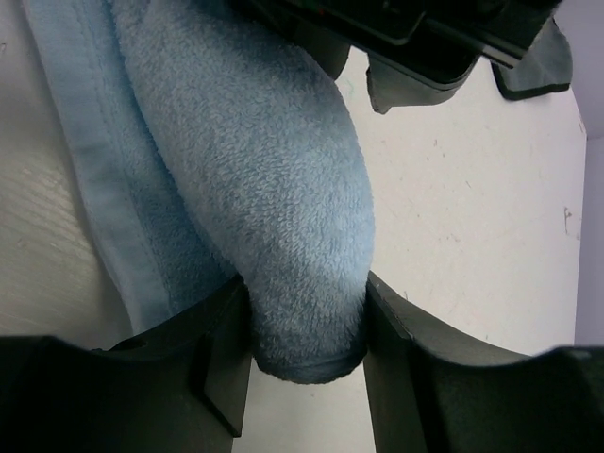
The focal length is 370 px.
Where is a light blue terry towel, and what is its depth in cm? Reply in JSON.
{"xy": [219, 162], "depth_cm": 11.1}
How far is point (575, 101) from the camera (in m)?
0.67
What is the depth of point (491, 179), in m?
0.37
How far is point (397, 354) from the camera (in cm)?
8.0
